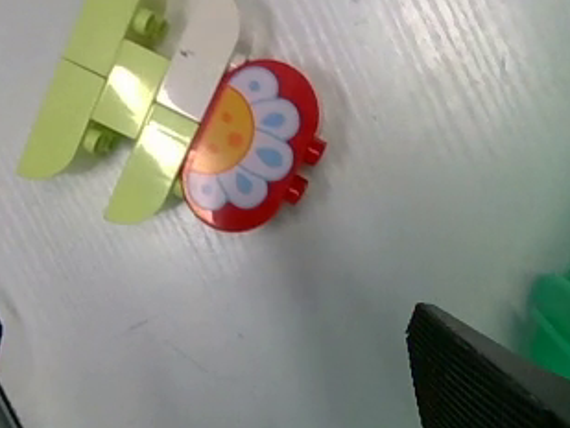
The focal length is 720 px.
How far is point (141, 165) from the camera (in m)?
0.263
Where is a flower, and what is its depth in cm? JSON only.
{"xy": [240, 152], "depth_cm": 25.6}
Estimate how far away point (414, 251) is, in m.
0.280
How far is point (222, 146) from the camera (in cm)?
25.7
